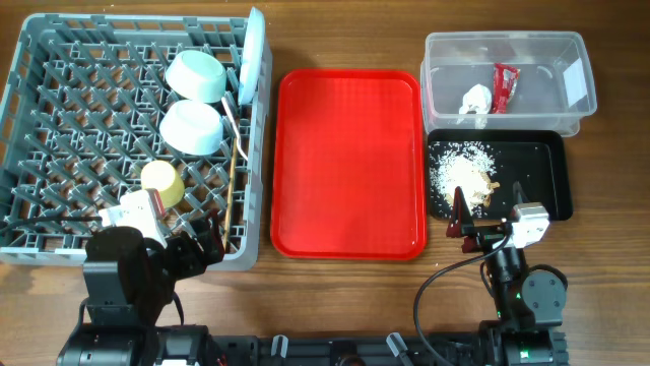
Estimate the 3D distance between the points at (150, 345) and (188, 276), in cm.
14.3
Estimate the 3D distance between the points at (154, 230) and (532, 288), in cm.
53.0
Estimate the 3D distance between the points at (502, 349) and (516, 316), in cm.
4.9
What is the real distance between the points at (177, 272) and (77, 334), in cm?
14.1
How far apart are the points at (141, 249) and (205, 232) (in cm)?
12.6
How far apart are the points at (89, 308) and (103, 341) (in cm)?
4.3
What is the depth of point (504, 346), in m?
0.640
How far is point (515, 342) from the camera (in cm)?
63.9
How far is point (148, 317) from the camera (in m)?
0.506
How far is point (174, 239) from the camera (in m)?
0.583
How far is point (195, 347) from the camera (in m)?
0.677
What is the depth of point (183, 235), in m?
0.581
